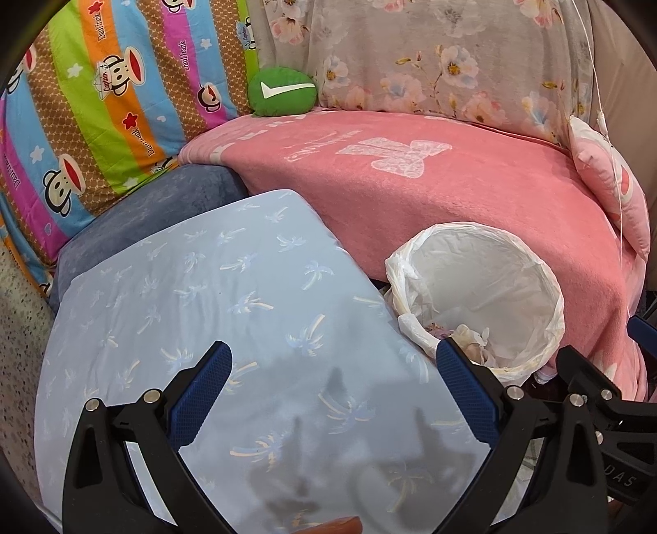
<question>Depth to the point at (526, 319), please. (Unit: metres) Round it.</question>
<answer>0.31 metres.</answer>
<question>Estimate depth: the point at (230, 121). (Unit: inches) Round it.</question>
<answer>39 inches.</answer>
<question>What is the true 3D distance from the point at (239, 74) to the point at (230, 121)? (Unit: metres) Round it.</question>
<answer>0.26 metres.</answer>
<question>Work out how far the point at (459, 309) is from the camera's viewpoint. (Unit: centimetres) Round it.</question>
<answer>45 centimetres.</answer>
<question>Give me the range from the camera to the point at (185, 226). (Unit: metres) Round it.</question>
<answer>0.46 metres.</answer>
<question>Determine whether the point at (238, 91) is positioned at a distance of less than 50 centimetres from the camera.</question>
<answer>No.</answer>
